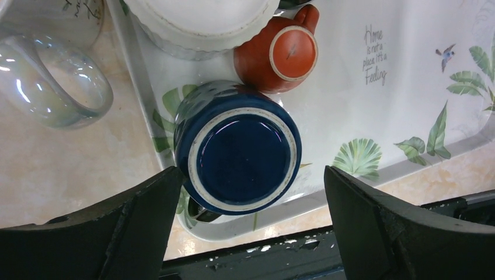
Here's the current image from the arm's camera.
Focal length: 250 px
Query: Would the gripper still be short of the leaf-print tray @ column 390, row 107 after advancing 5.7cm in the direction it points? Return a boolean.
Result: True
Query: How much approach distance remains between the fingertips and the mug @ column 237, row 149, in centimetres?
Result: About 1.3cm.
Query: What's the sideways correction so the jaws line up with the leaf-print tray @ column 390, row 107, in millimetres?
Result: Right: 159mm.
